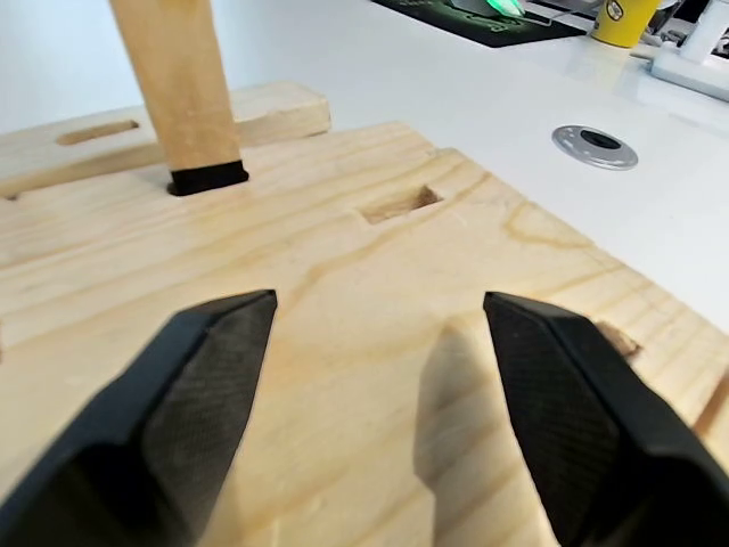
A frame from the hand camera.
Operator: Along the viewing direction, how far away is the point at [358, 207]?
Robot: roughly 14.4 cm
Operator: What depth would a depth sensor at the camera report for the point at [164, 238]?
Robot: roughly 12.5 cm
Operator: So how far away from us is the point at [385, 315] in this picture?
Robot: roughly 10.9 cm
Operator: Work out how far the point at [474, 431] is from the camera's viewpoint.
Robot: roughly 8.9 cm
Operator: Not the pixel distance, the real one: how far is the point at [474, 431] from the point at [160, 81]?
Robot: roughly 14.8 cm
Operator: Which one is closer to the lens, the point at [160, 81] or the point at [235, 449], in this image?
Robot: the point at [235, 449]
